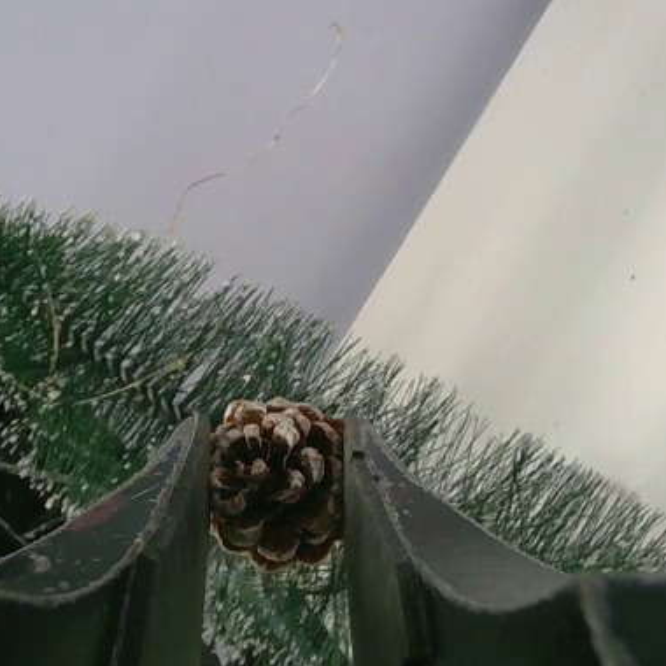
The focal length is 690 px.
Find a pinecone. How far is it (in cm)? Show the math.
Pixel: (277, 449)
Edge pixels: (274, 568), (277, 398)
Size in pixels = √((277 - 274)² + (568 - 398)²) = 170 px
Real size ≈ 3.5 cm
Depth = focal length × real size / size in pixels = 690 × 3.5 / 170 = 14.2 cm
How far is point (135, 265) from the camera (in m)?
0.198
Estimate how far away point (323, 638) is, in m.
0.198
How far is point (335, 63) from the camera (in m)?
0.711
